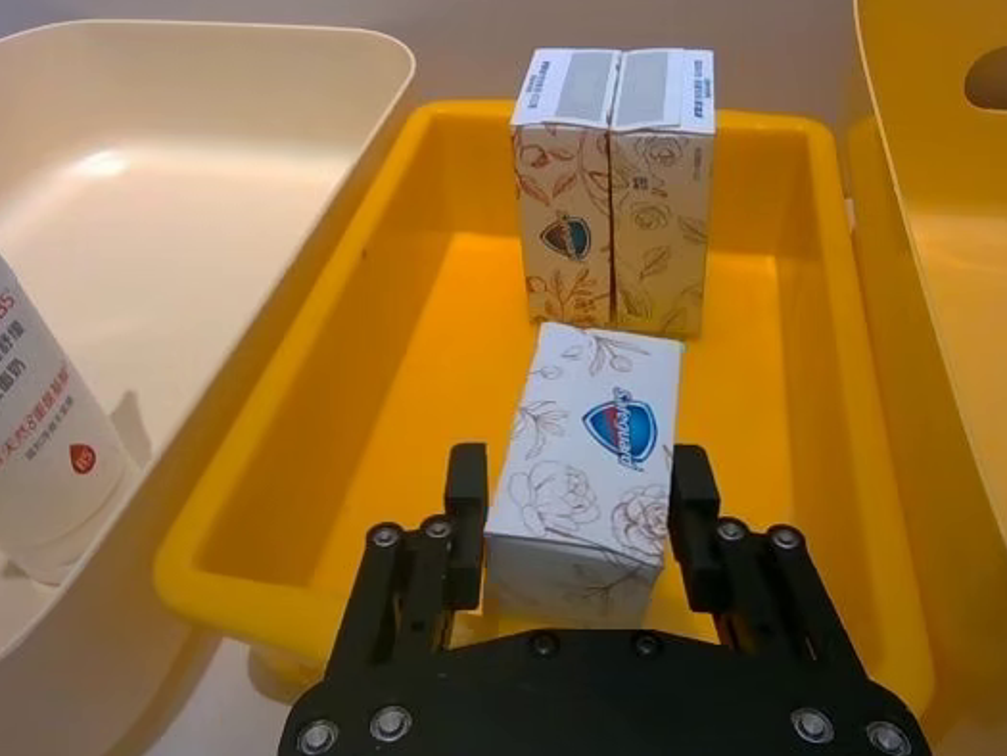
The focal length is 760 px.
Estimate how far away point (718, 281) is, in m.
0.34
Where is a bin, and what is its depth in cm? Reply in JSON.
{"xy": [399, 361], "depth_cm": 31.6}
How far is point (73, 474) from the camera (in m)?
0.23
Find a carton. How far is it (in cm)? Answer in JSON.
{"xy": [664, 125], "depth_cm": 25.2}
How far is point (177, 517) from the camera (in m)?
0.20
